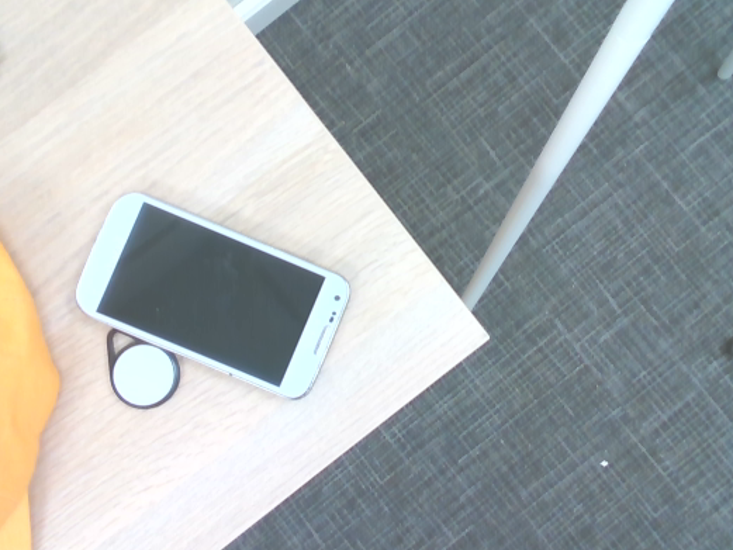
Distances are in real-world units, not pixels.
distance from pixel column 79, row 92 to pixel column 381, row 366 is roughly 201mm
The camera is separated from pixel column 685, row 199 by 1083mm.
Pixel column 685, row 199 and pixel column 424, row 328 are 778mm apart.
